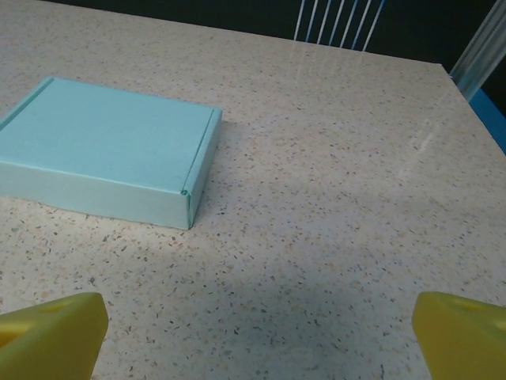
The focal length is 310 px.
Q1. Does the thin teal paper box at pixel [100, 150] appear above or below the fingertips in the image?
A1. above

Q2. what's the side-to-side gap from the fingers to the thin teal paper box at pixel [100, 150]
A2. 0.111 metres left

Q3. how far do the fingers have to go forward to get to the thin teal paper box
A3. about 0.141 metres

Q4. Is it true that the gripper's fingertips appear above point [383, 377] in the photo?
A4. yes

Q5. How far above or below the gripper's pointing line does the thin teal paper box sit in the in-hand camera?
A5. 0.002 metres up

